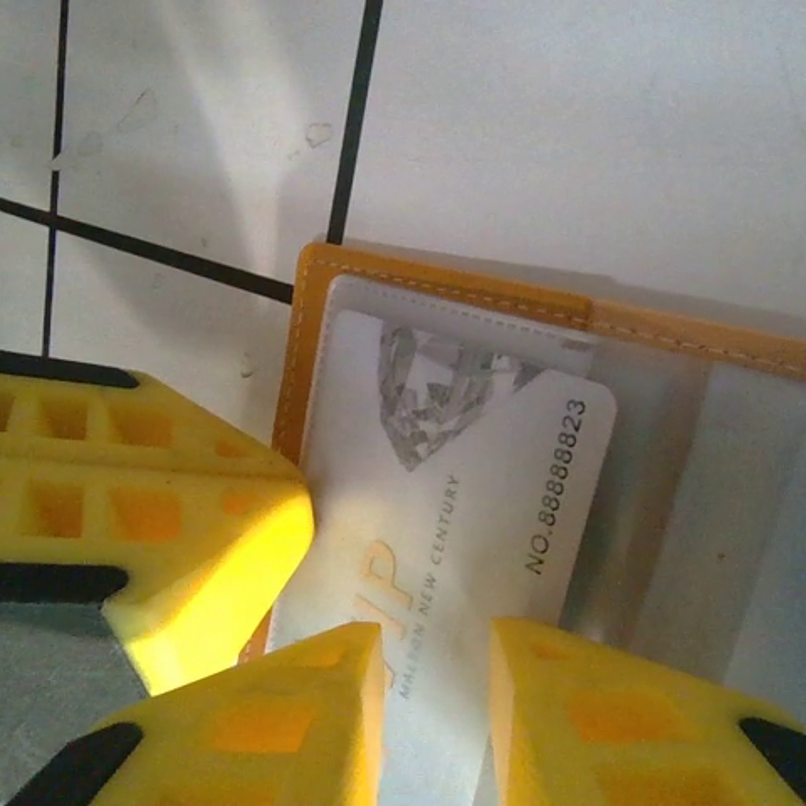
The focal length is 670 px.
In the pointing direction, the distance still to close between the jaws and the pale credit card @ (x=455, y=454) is 0.020 m.
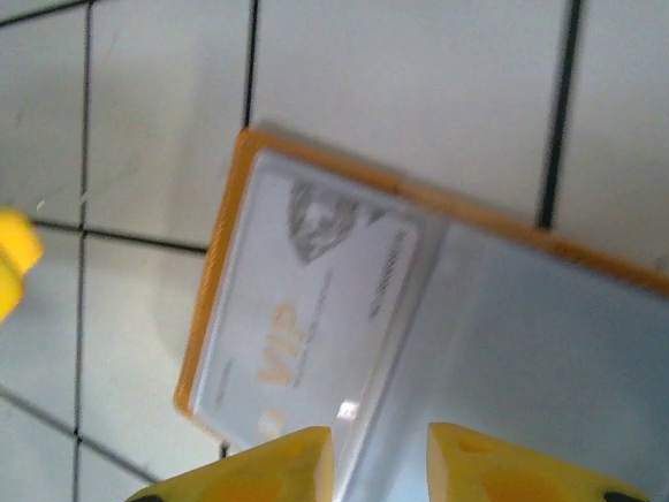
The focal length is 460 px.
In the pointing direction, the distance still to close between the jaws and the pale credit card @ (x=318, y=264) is 0.052 m.
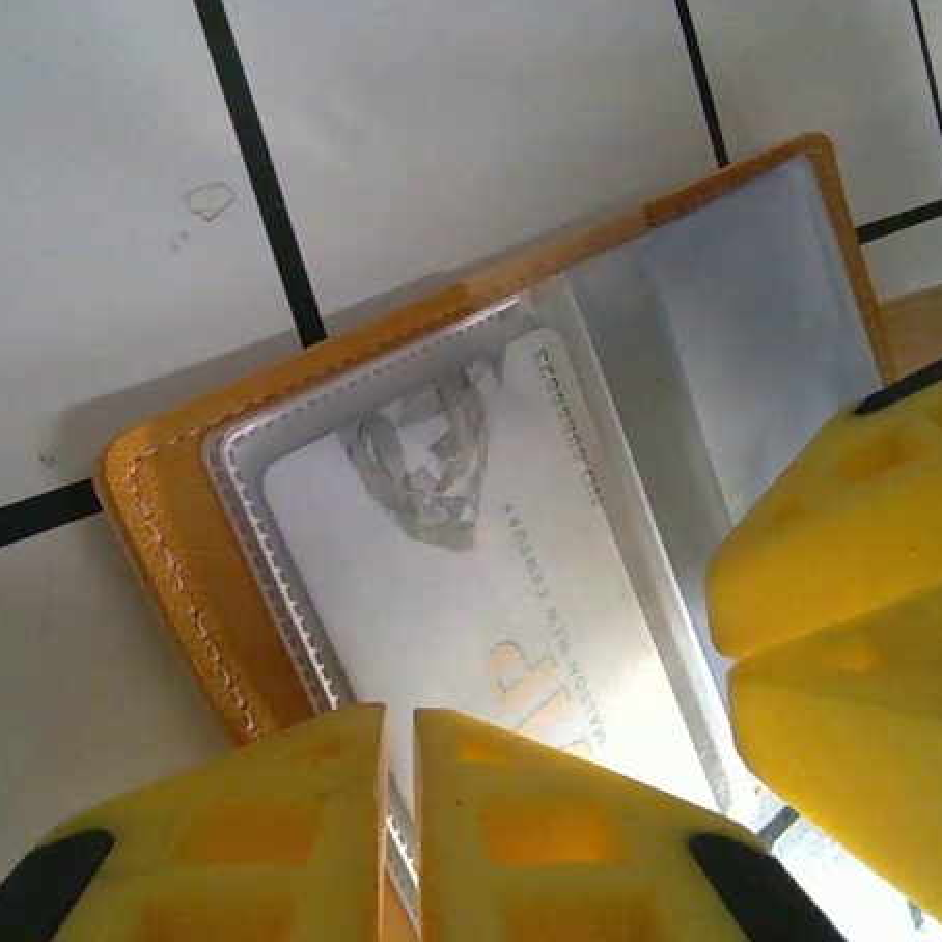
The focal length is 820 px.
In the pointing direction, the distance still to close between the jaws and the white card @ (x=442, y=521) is 0.023 m.
